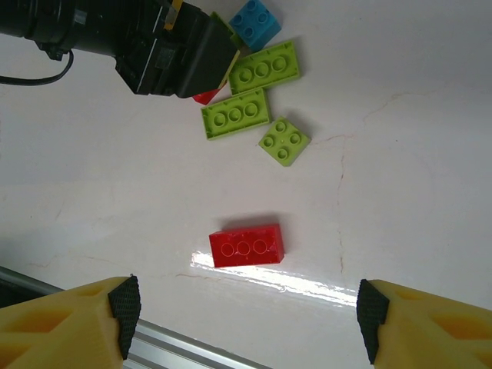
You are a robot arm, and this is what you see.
Operator: What is the distance that the fingertips are from the lime green lego located at (284,141)?
Robot: About 0.179 m straight-line.
